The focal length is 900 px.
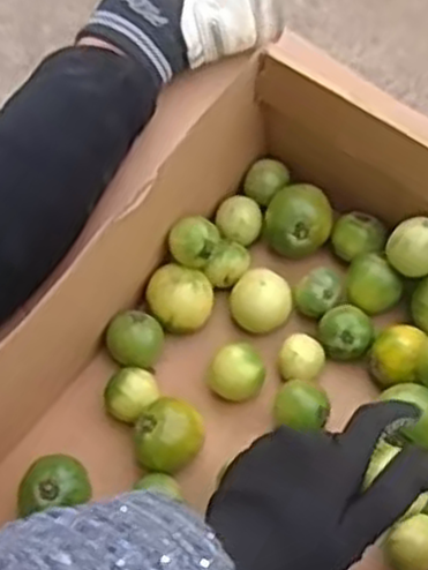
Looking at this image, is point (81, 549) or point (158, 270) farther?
point (158, 270)

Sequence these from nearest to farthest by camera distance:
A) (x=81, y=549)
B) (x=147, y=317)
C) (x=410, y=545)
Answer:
1. (x=81, y=549)
2. (x=410, y=545)
3. (x=147, y=317)

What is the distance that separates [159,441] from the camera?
528 mm

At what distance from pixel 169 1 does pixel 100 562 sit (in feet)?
1.473

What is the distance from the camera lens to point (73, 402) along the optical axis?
0.581 meters

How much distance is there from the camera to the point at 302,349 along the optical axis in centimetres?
56.6

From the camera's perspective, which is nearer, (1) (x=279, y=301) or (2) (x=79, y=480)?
(2) (x=79, y=480)

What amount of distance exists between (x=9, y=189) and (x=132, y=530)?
26.5 cm

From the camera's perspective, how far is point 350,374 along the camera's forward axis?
585 millimetres

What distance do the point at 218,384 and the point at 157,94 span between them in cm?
24.2

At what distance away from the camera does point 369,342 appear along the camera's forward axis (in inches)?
22.58

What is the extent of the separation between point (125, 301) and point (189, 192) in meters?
0.082

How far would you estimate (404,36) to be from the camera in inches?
33.12

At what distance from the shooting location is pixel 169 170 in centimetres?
54.3

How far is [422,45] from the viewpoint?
0.835 metres

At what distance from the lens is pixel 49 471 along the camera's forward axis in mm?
519

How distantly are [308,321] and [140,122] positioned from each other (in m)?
0.197

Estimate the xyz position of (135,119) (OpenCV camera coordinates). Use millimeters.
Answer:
(-56, -117, 668)

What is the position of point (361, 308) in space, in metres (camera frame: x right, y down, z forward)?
(0.097, 0.016, 0.587)

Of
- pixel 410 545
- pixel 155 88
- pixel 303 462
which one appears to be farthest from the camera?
pixel 155 88

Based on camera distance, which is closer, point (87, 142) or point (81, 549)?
point (81, 549)

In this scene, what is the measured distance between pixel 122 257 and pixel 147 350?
0.065m

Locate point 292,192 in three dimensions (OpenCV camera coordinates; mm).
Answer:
(53, -62, 616)
